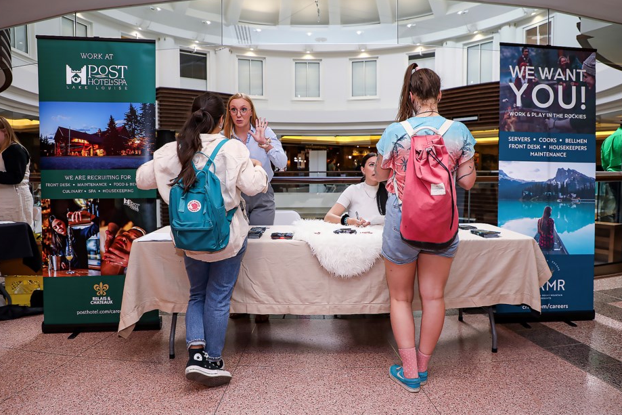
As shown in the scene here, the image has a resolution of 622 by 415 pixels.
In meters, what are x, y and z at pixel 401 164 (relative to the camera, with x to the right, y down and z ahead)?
(0.46, -0.22, 2.05)

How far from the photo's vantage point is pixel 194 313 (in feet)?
7.15

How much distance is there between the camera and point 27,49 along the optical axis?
4964mm

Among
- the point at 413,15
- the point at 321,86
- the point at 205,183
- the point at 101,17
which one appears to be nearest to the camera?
the point at 205,183

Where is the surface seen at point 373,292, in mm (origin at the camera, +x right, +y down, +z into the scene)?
(386, 527, 2491)

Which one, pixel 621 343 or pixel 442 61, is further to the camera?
pixel 442 61

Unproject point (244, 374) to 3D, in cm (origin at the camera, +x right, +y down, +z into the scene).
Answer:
(-38, 96, 234)

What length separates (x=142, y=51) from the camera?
3.02 m

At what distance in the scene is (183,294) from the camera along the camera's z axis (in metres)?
2.55

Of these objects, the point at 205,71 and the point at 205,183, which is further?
the point at 205,71

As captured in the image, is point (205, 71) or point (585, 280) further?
point (205, 71)

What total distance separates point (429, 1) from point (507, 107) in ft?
7.97

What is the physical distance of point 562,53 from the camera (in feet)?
10.3

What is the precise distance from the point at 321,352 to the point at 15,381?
5.76 ft

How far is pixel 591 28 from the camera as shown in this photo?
14.6 ft

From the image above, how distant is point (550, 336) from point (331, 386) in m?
1.78

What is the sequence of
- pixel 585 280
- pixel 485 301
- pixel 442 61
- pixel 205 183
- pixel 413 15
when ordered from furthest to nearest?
pixel 442 61, pixel 413 15, pixel 585 280, pixel 485 301, pixel 205 183

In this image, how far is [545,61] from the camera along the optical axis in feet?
10.3

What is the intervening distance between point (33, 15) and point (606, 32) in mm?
6325

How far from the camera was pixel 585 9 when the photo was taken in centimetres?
377

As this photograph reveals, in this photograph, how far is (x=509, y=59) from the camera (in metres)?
3.08

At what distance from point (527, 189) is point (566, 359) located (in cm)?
129

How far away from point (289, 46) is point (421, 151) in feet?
40.4
